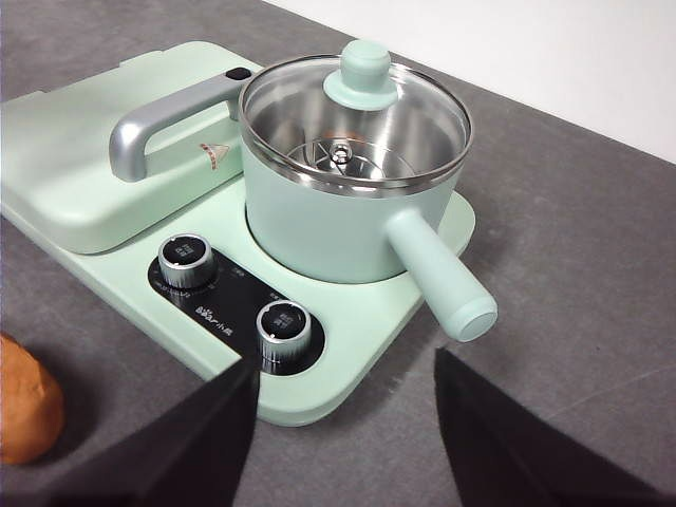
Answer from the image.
The gap between the jaw tips and the small steamer near (340, 211) is about 173 mm.
